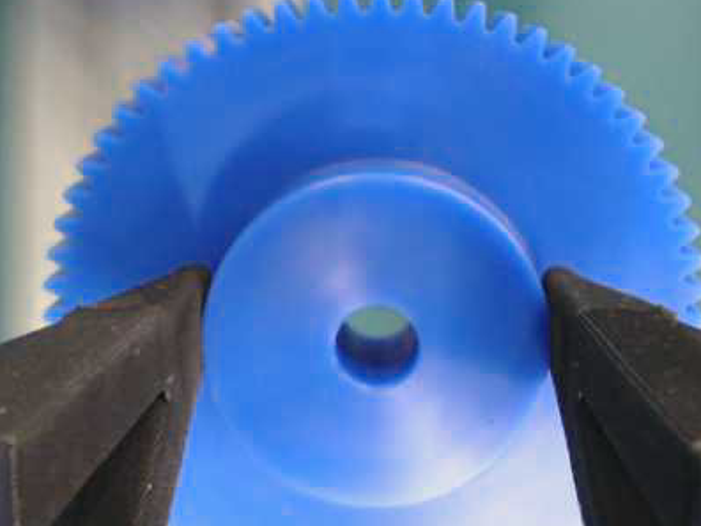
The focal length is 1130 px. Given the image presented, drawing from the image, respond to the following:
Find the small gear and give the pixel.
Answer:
[372,316]

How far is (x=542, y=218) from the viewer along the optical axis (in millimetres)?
166

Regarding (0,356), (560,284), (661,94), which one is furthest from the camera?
(661,94)

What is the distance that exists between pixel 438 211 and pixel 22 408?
0.230ft

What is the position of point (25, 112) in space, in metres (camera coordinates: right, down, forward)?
(-0.083, -0.038, 0.290)

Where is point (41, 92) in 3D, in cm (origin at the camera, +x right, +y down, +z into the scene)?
(-7.9, -4.3, 29.1)

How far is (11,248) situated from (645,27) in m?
0.170

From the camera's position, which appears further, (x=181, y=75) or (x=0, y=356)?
(x=181, y=75)

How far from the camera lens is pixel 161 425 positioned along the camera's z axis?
13.4cm

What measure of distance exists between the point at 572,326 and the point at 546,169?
1.26 inches

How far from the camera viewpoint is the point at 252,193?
16.8 centimetres

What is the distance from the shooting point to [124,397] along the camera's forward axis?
0.118m

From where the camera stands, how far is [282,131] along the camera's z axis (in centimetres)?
16.5

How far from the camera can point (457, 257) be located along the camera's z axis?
6.07 inches

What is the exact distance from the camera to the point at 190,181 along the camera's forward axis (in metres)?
0.168

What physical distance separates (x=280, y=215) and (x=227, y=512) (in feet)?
0.166

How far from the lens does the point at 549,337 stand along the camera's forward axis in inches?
6.29
